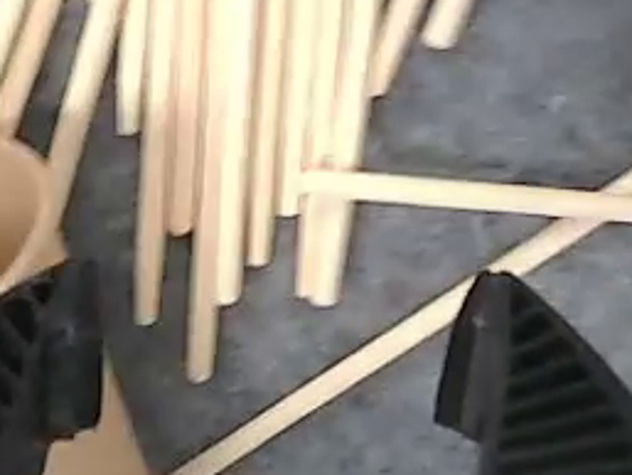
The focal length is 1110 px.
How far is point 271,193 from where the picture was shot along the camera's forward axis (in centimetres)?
23.6

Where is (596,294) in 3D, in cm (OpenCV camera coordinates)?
(6.1, 1.2, 25.4)

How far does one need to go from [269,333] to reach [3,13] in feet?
0.303

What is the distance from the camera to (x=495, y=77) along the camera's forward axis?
0.766 ft

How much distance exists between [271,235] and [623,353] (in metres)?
0.084

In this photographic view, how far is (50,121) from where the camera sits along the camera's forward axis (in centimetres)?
22.9

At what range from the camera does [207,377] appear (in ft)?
0.838

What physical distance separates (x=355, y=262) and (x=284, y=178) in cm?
2.6

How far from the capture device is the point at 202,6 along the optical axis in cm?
21.9

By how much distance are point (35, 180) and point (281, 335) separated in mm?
74

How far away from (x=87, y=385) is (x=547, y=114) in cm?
14.5

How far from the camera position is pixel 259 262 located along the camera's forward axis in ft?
0.790

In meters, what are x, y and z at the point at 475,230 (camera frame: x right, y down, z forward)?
(0.034, -0.002, 0.246)

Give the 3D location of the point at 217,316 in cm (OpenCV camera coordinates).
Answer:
(-2.2, 1.8, 24.9)

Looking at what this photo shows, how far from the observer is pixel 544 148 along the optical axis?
24.0 centimetres

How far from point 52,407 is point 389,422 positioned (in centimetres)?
15.3

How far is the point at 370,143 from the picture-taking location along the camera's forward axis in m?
0.236

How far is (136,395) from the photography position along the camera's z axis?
0.254 m
